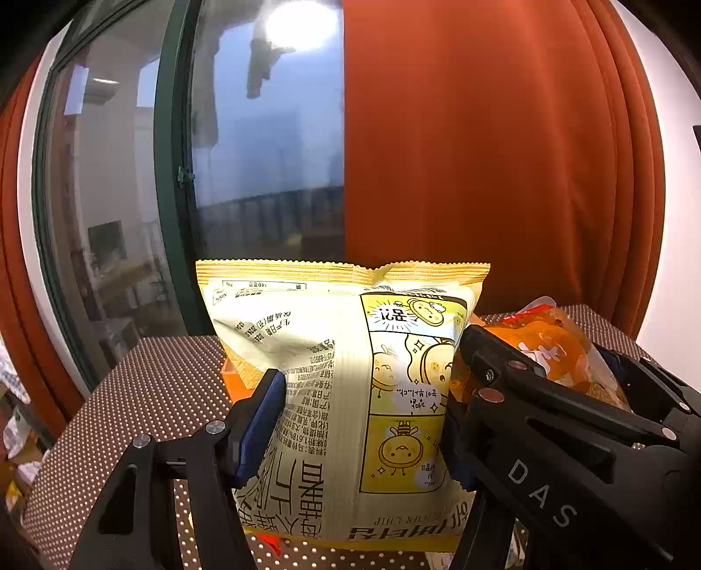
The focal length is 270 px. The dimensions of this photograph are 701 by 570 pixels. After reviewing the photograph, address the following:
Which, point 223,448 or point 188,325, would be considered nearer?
point 223,448

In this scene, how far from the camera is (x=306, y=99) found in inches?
18.41

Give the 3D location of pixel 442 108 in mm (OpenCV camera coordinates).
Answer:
(149, -324, 350)

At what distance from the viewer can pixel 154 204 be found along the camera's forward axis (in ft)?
1.760

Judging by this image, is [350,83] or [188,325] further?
[188,325]

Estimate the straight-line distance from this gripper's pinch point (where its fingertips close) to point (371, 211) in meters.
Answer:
0.357

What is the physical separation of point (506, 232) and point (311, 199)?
420 mm

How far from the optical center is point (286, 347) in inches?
4.08

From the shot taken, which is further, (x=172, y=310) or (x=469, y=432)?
(x=172, y=310)

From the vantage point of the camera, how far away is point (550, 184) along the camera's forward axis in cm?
40.6

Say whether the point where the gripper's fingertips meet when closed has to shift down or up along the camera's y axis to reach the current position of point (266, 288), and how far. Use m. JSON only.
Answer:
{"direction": "up", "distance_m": 0.041}

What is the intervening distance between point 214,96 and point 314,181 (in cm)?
35.5

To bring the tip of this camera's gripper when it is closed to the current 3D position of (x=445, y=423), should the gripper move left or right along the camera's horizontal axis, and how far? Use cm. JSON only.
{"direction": "right", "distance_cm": 3.1}

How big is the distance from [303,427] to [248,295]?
6.0 cm

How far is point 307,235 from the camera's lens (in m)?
0.612

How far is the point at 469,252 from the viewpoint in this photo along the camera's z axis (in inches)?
18.59

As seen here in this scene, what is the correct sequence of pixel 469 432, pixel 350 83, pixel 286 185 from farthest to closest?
pixel 286 185 > pixel 350 83 > pixel 469 432

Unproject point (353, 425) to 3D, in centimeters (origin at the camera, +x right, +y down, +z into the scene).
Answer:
(0.0, 4.1, 8.3)

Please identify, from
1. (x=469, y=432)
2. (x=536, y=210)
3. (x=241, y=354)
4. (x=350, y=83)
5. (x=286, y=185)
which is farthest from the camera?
(x=286, y=185)

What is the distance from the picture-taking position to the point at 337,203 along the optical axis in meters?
0.581

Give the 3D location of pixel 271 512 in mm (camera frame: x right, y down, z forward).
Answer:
(-30, 77, 74)

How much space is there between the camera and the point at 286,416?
3.62 inches

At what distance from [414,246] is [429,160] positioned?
0.154 m

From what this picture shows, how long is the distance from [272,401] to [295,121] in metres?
0.601

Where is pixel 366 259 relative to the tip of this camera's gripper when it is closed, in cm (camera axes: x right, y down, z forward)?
(2.3, -10.9, 34.0)

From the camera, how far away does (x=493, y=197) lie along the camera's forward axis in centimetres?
42.4

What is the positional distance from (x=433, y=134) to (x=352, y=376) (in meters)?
0.435
